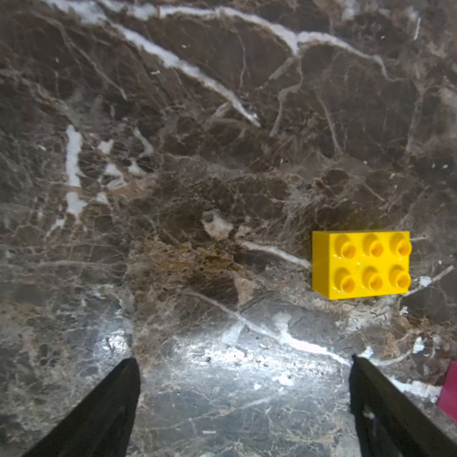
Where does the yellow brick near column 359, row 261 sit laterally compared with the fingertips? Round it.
Close to 6cm right.
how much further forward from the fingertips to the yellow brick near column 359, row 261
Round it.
Roughly 5cm ahead of the tips.
